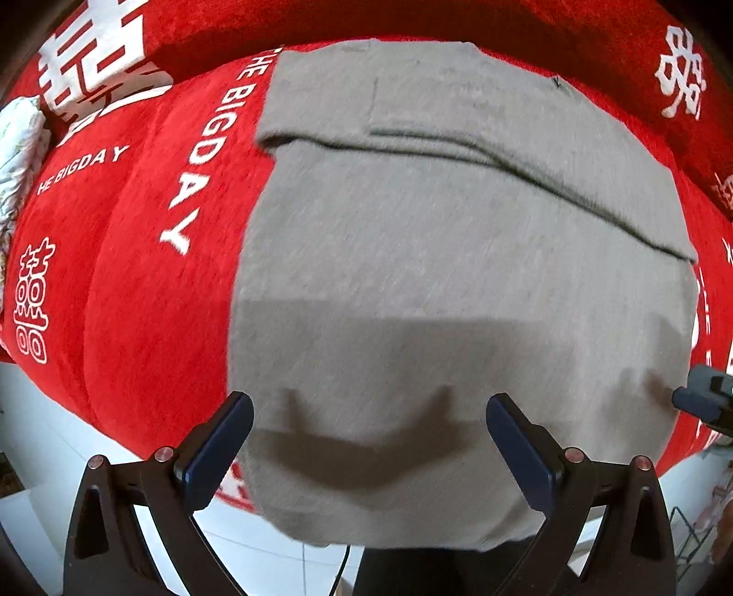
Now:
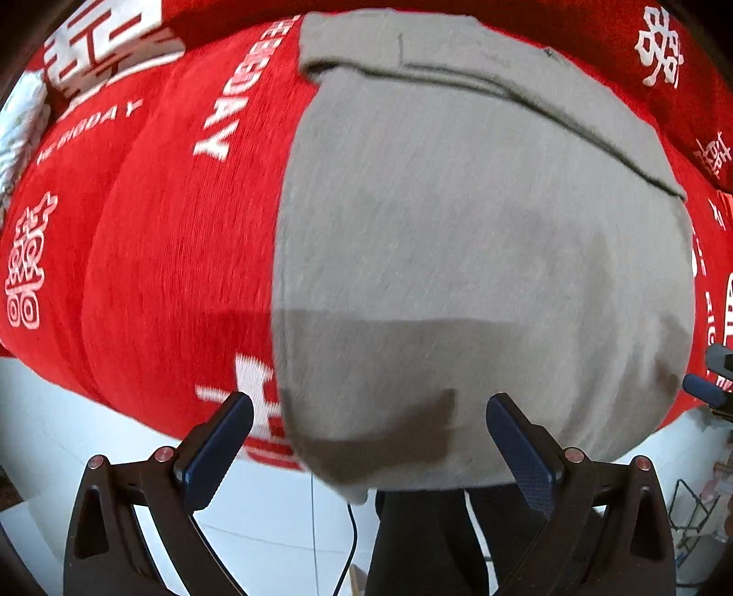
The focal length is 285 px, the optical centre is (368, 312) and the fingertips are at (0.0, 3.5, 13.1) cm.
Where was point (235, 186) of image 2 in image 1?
[193, 289]
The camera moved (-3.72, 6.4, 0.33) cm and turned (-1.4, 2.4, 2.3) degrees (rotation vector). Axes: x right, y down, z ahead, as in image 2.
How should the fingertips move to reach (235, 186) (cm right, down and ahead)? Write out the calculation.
Same point in image 1: (193, 289)
Lens distortion: too large to triangulate
Depth by eye ~ 15.5 cm
Right of the camera ~ -8.6 cm
Down from the camera ~ -8.0 cm
Offset = (right, down, depth) - fingertips = (-8.6, -8.0, 15.5) - (0.0, 3.5, 13.1) = (-8.6, -11.5, 2.4) cm
Would the fingertips close on that exact spot? no
